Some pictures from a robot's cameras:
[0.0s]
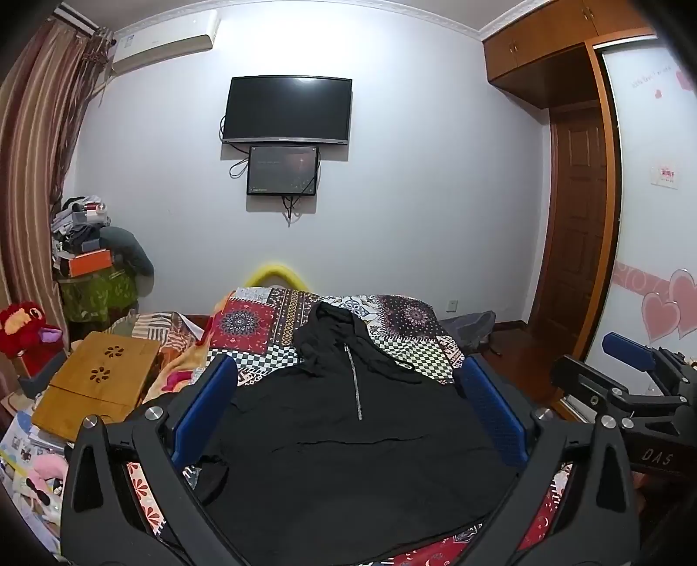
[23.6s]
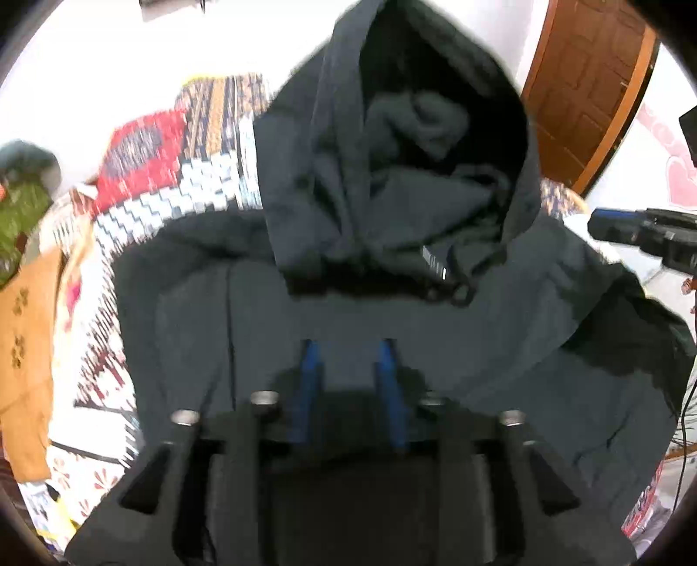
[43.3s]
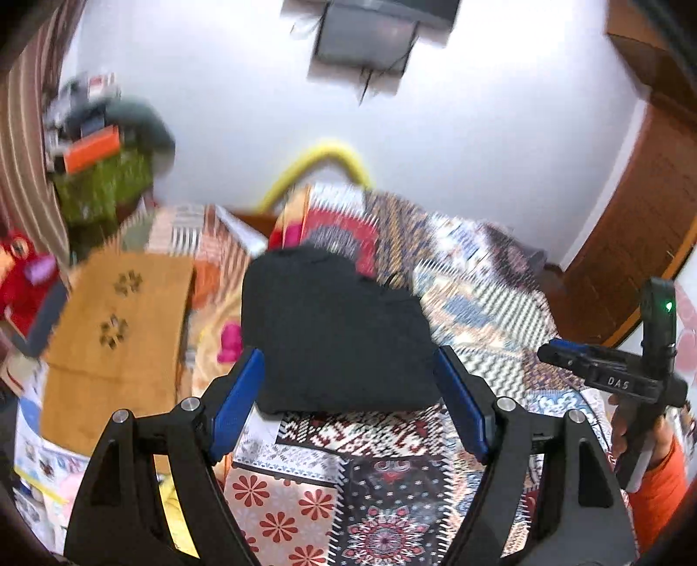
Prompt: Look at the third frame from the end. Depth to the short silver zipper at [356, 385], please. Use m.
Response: 0.52 m

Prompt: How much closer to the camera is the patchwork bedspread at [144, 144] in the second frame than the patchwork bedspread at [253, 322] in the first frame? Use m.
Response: 0.44 m

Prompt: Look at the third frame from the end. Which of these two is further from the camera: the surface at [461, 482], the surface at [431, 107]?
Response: The surface at [431, 107]

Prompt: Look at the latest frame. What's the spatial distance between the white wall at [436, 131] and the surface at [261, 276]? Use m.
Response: 1.20 m

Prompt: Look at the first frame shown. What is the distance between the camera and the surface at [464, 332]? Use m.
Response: 1.58 m

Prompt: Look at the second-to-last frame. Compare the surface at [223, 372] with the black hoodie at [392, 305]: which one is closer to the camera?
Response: The surface at [223, 372]

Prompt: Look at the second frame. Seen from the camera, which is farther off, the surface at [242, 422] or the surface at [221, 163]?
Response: The surface at [221, 163]

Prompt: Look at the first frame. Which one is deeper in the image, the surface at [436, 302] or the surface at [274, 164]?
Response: The surface at [436, 302]

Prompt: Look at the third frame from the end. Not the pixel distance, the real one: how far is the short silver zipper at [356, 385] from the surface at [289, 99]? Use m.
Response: 1.47 m

